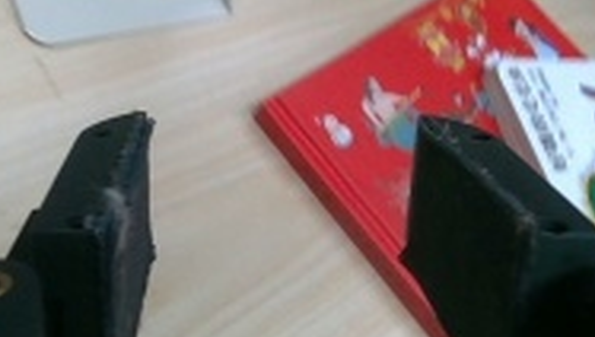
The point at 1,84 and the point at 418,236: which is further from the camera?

the point at 1,84

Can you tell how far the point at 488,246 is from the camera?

0.083 meters

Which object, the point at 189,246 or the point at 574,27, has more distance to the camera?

the point at 574,27

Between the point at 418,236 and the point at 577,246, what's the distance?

0.030 meters

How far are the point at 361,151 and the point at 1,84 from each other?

0.136 meters

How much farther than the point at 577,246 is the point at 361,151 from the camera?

0.199 meters

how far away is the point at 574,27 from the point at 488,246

0.339 meters

